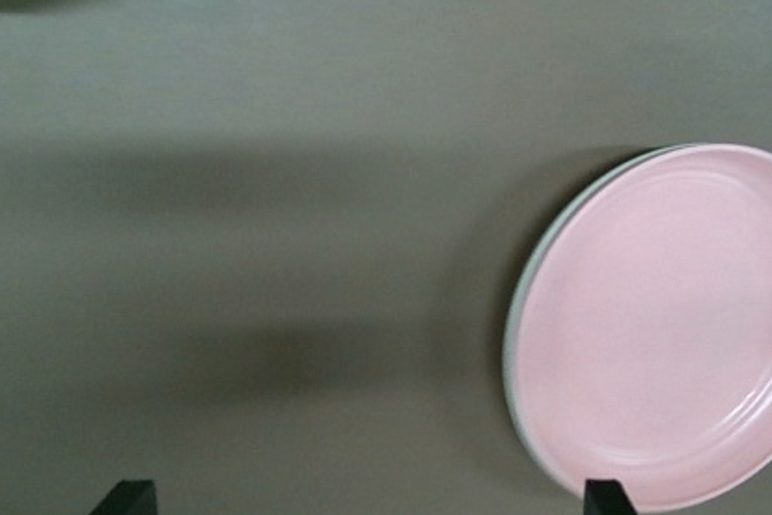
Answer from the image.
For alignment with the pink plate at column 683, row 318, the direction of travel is right.
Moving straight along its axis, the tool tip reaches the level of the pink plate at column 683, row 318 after 22.7 cm.
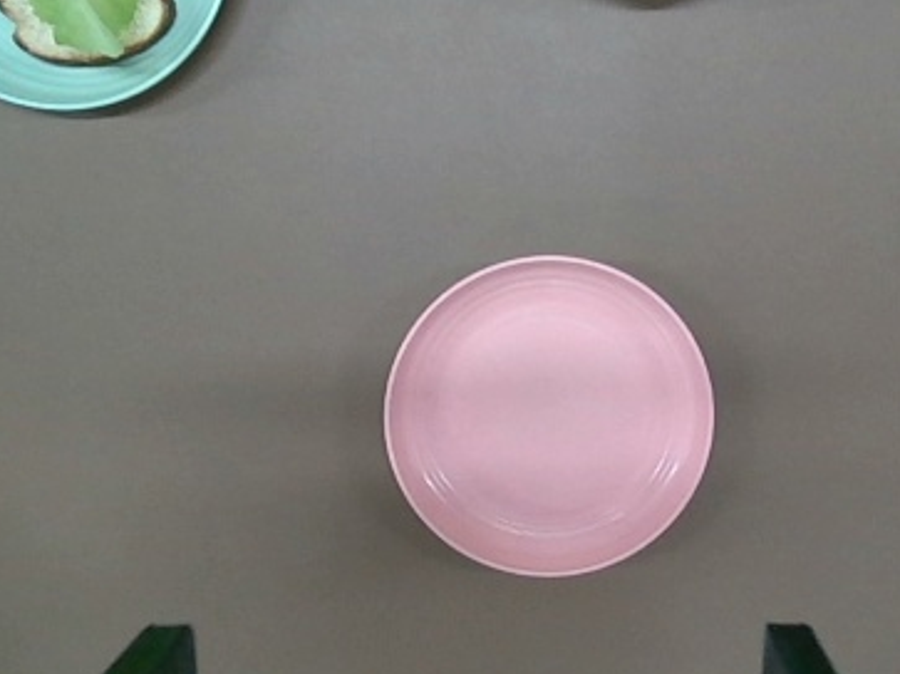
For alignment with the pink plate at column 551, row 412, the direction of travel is right.
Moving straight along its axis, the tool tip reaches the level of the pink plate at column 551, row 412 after 43.0 cm.
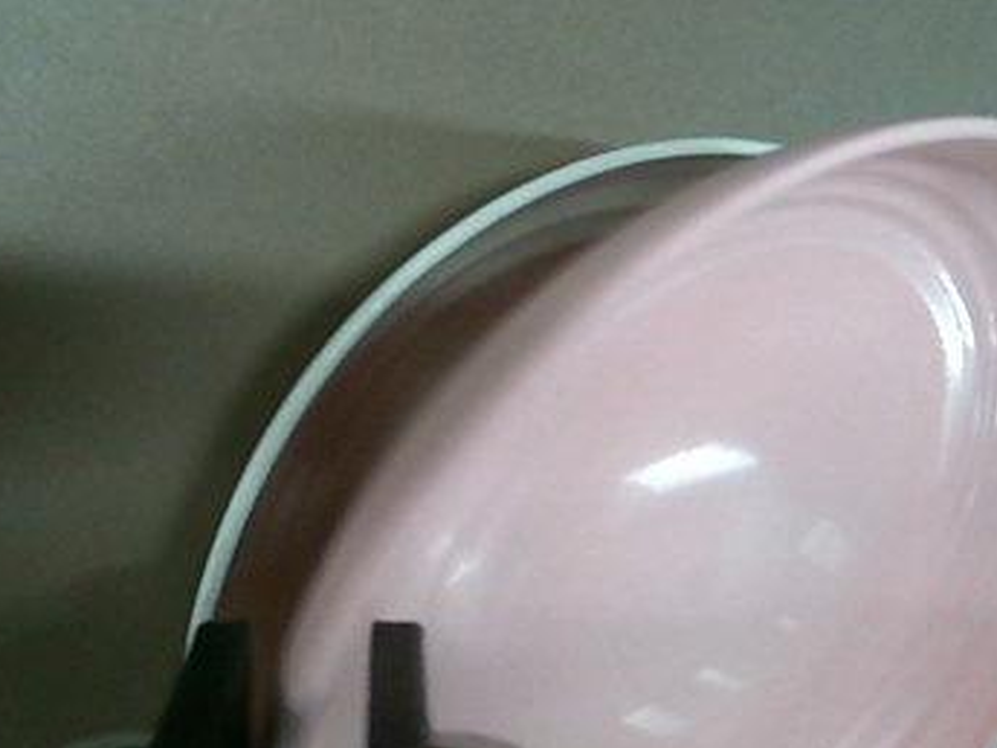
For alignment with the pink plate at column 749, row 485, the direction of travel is right.
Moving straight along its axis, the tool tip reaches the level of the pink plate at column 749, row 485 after 3.8 cm.
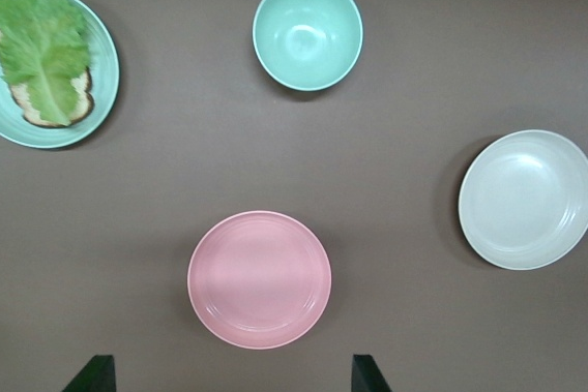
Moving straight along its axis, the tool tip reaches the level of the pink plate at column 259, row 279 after 40.5 cm.
